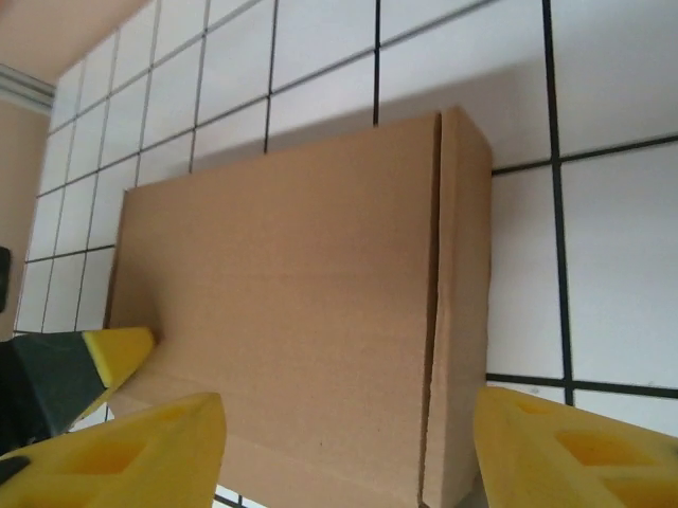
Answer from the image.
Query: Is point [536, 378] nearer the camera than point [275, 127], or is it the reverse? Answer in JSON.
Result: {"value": "point [536, 378]"}
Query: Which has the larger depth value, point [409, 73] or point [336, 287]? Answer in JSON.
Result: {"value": "point [409, 73]"}
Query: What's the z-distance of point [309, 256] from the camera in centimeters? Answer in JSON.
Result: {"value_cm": 20.3}
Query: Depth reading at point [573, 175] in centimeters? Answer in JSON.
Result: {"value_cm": 18.8}
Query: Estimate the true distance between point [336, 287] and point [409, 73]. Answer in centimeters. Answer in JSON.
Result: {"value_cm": 14.5}
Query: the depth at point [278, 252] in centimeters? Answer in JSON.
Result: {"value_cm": 21.6}
